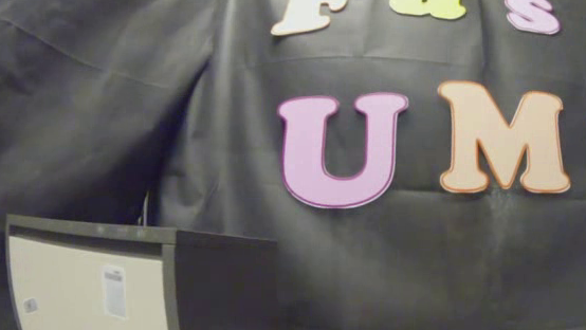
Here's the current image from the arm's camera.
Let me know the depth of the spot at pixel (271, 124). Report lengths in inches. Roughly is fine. The camera is separated from the spot at pixel (271, 124) by 34 in.
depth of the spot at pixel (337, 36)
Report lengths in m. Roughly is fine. The depth of the spot at pixel (337, 36) is 0.89 m.
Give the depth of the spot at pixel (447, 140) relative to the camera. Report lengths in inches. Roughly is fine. The spot at pixel (447, 140) is at a depth of 29 in.
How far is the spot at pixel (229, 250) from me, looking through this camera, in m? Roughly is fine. The range from the camera to the spot at pixel (229, 250) is 0.43 m.
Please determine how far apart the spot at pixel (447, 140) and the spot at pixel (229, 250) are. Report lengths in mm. The 3D distance between the spot at pixel (447, 140) and the spot at pixel (229, 250) comes to 557 mm.
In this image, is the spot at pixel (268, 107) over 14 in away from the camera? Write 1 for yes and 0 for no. 1
